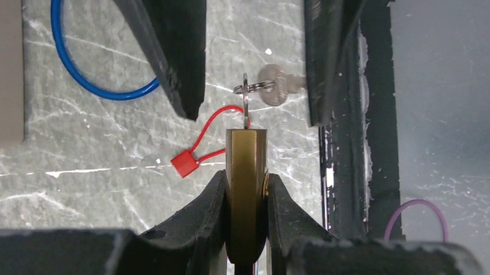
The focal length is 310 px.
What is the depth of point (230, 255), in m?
0.103
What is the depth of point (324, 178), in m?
0.491
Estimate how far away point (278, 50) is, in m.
0.482
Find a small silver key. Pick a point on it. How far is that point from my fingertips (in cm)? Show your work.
Where the fingertips would meet: at (251, 179), depth ≈ 14.9 cm
Small silver key: at (290, 82), depth ≈ 48.4 cm
Forward = object depth − fingertip depth = 48.4 − 14.9 = 33.5 cm
Right of the fingertips ≈ 4.8 cm
Down from the fingertips ≈ -11.5 cm
Total distance = √(forward² + right² + down²) = √(33.5² + 4.8² + (-11.5)²) = 35.7 cm
